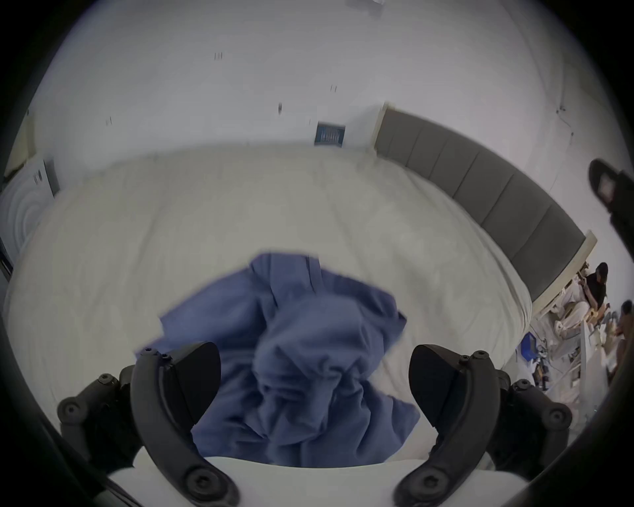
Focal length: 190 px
Does the spot at (192, 218) fall at a range of less than 50 centimeters from the camera? Answer yes or no.
yes

Does the spot at (203, 350) fall at a range of less than 10 centimeters from the camera? Answer yes or no.
yes

Does the spot at (170, 238) fall at a range of less than 50 centimeters from the camera? Answer yes or no.
yes

Does the spot at (456, 258) fall at a range of less than 100 centimeters from the camera? Answer yes or no.
yes

